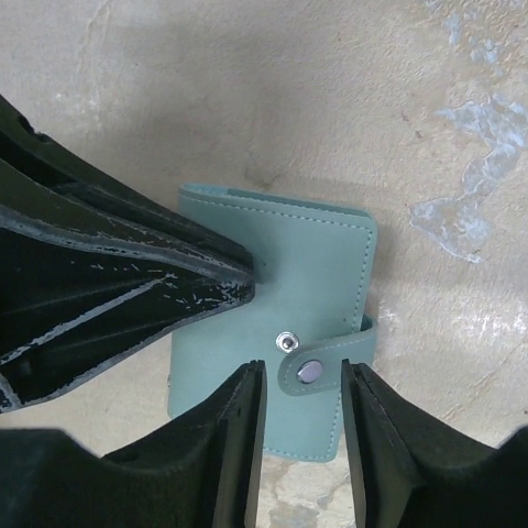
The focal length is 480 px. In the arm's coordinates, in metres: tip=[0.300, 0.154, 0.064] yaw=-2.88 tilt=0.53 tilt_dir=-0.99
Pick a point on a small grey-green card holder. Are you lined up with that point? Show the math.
Small grey-green card holder: pixel (300, 329)
Spot straight below the gripper: (317, 352)
Gap right in the picture: about -0.008 m
Gap up in the picture: about 0.003 m
Picture right, in the arm's axes = (cos(yaw), sin(yaw)) = (cos(-2.88), sin(-2.88)) = (-0.966, -0.259)
Picture up, in the arm's axes = (-sin(yaw), cos(yaw)) = (0.259, -0.966)
Move = gap right * picture right + gap up * picture up = -0.008 * (-0.966, -0.259) + 0.003 * (0.259, -0.966) = (0.009, -0.001) m
Target = tip + move = (0.300, 0.154) + (0.009, -0.001) = (0.309, 0.153) m
Length of the move = sqrt(0.009^2 + (-0.001)^2) = 0.009 m
Lined up (within 0.02 m)? 0.009 < 0.02, so yes
